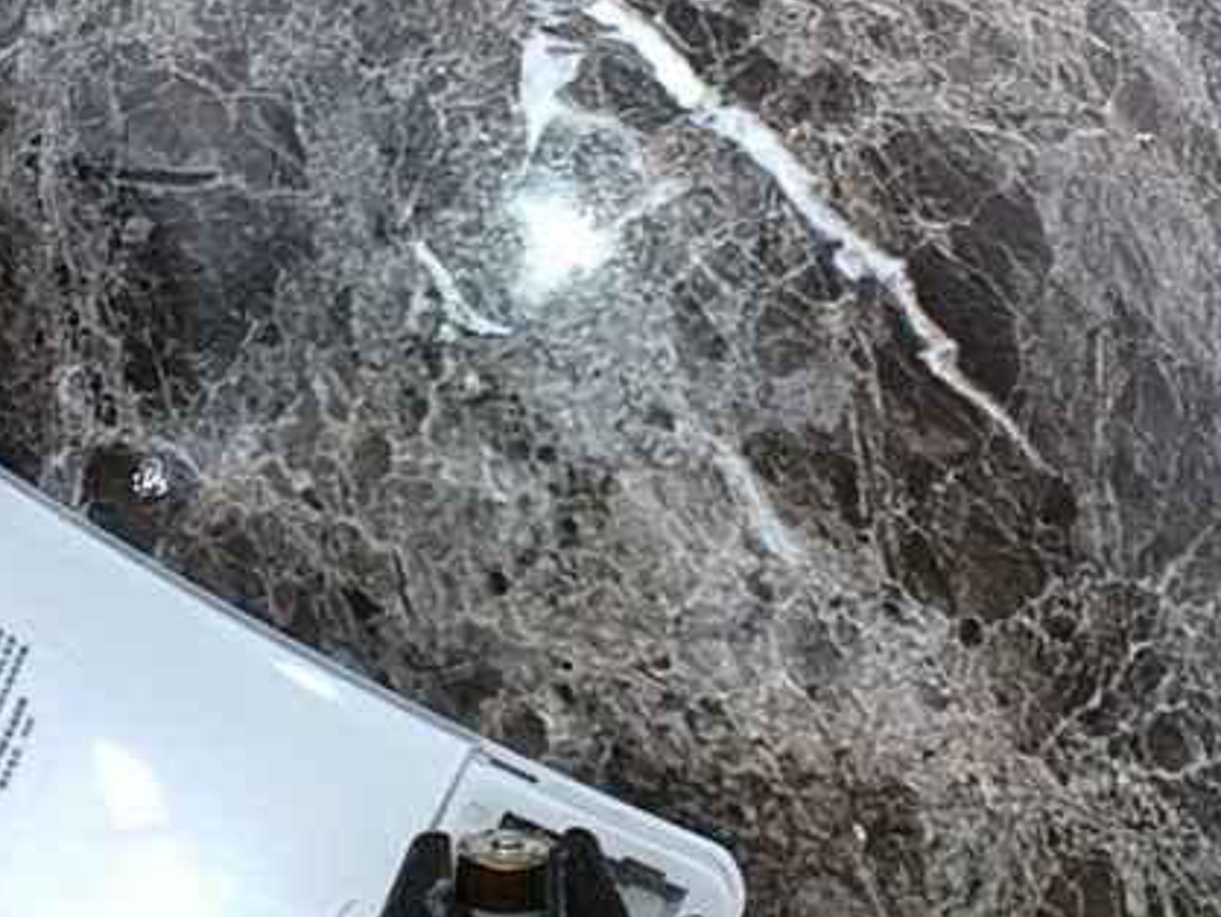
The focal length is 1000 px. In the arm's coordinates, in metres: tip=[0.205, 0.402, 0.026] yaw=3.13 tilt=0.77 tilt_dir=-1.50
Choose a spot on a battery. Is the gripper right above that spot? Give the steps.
Battery: at (503, 860)
Going straight down, the gripper lands at: (502, 871)
Error right in the picture ≈ 0.001 m
Error up in the picture ≈ 0.004 m
Picture right, in the arm's axes = (cos(yaw), sin(yaw)) = (cos(3.13), sin(3.13)) = (-1.000, 0.012)
Picture up, in the arm's axes = (-sin(yaw), cos(yaw)) = (-0.012, -1.000)
Move = error right × picture right + error up × picture up = 0.001 × (-1.000, 0.012) + 0.004 × (-0.012, -1.000) = (-0.001, -0.004) m
Target = tip + move = (0.205, 0.402) + (-0.001, -0.004) = (0.204, 0.398) m
Length of the move = √((-0.001)² + (-0.004)²) = 0.004 m
Lined up (within 0.02 m)? 0.004 < 0.02, so yes
